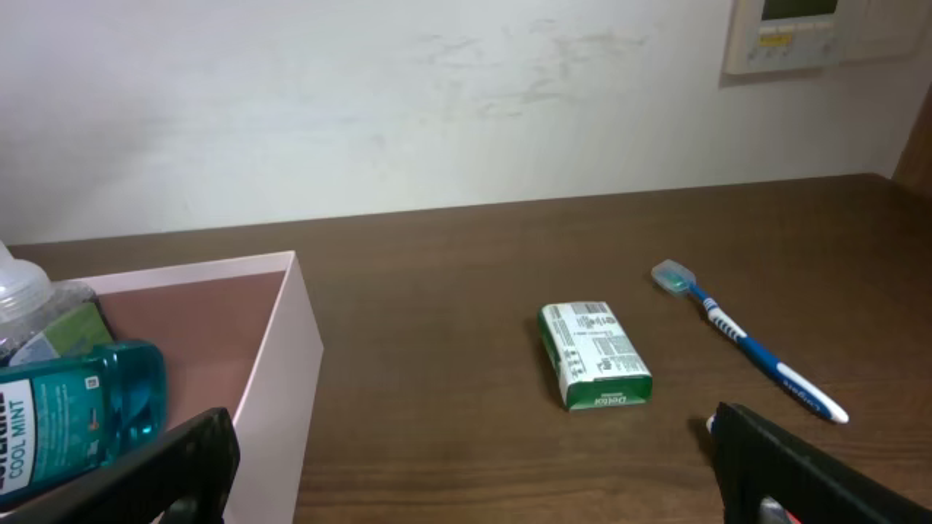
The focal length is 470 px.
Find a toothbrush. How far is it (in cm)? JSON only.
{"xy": [674, 277], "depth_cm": 42.1}
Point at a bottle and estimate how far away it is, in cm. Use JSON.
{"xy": [82, 402], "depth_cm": 26.6}
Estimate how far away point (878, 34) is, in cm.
54.6
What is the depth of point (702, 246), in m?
0.492
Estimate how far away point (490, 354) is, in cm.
37.0
